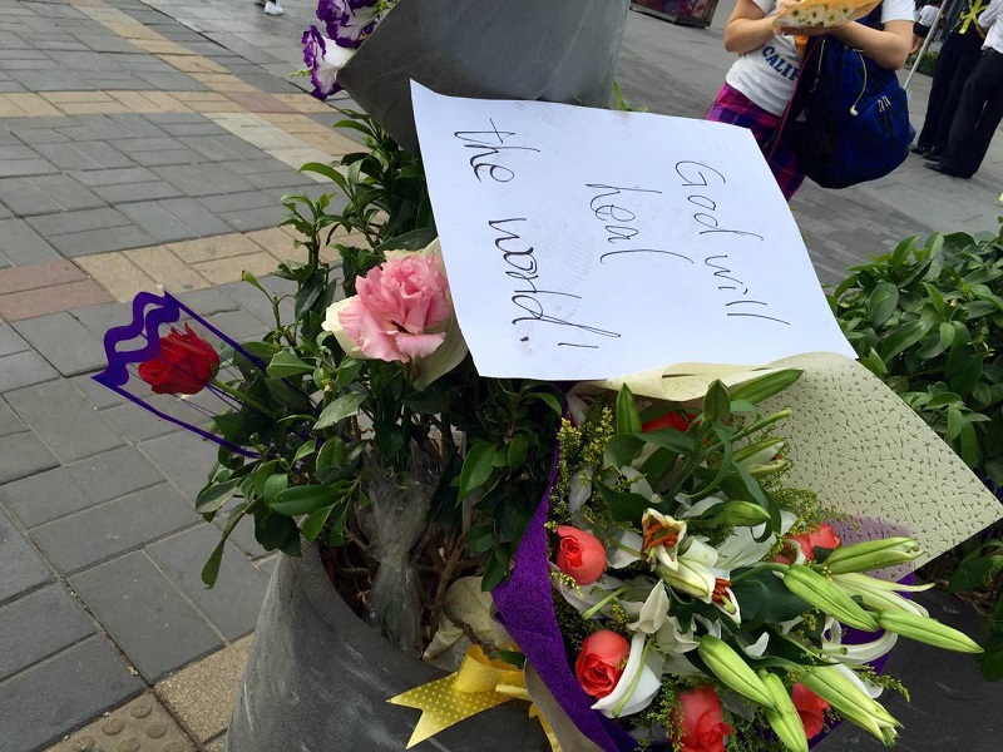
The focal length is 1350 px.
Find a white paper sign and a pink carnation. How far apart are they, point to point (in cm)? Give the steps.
White paper sign: at (614, 241), depth ≈ 104.6 cm
Pink carnation: at (399, 308), depth ≈ 98.5 cm
Difference across the image ≈ 17.1 cm
Depth difference = 104.6 − 98.5 = 6.1 cm
Total distance = √(difference across the image² + depth difference²) = √(17.1² + 6.1²) = 18.2 cm
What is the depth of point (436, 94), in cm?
103.9
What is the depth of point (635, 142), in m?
1.105
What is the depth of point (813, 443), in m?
1.021
